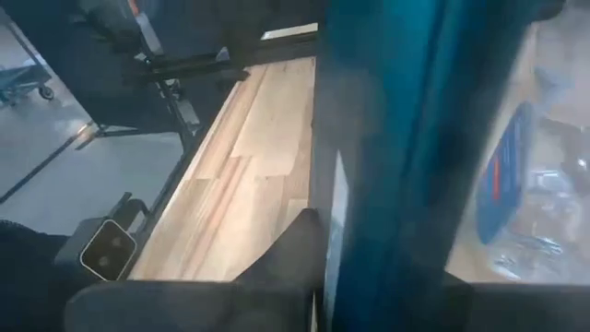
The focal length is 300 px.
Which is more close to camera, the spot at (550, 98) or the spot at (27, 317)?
spot at (27, 317)
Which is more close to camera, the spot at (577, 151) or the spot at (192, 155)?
spot at (577, 151)
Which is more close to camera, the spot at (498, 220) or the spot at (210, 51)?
spot at (498, 220)
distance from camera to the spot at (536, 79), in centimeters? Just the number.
36.0
